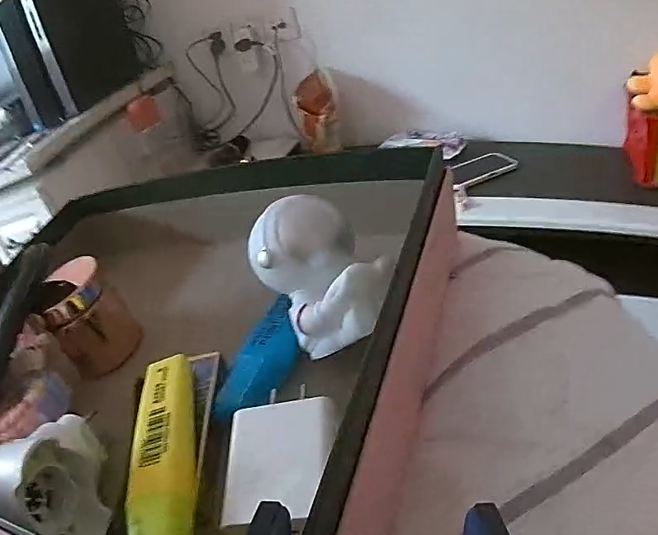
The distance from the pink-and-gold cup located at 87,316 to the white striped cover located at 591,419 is 9 in.
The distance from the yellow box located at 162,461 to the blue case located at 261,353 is 3 in.
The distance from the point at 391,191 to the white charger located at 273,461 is 7 in.
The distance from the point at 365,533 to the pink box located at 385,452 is 1 in.
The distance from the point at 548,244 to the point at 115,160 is 37 in.
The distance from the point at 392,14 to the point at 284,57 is 11 in.
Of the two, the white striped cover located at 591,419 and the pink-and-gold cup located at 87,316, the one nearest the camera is the white striped cover.
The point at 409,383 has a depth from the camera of 7 in.
